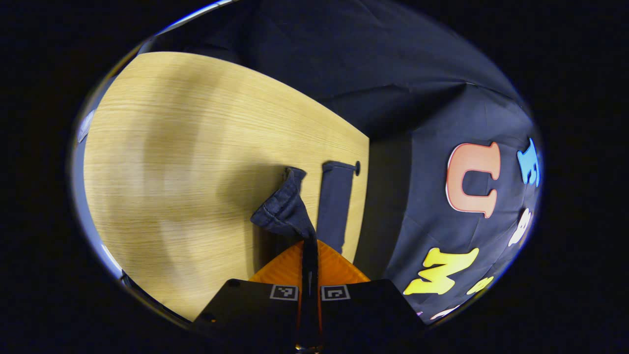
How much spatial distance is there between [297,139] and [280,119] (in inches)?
2.01

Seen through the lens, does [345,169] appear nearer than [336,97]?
Yes

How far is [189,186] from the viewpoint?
0.396ft

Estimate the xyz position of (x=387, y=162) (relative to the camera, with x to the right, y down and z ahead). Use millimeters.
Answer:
(285, -80, 557)

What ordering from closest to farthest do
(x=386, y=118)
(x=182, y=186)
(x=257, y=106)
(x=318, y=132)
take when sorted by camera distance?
(x=182, y=186), (x=257, y=106), (x=318, y=132), (x=386, y=118)

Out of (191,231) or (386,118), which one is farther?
(386,118)

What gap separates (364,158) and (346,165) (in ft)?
0.67

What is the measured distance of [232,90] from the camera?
0.456 ft

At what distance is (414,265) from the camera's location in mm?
478

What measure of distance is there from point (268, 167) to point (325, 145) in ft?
0.54

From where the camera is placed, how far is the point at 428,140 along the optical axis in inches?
17.56

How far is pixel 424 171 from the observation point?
0.47 meters

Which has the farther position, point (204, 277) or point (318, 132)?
point (318, 132)

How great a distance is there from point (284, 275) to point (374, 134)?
0.64 metres

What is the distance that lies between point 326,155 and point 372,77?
46.2cm

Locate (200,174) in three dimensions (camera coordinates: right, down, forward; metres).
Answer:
(-0.115, -0.007, 0.131)

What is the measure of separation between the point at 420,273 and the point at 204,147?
843 mm

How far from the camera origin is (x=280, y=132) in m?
0.22

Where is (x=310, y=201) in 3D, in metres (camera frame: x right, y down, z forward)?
(-0.006, 0.047, 0.306)

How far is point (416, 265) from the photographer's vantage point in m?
0.47

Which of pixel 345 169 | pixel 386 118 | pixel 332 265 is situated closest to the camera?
pixel 332 265

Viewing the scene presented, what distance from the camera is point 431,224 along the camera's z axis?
45.2 cm

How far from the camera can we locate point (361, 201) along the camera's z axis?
1.959 ft
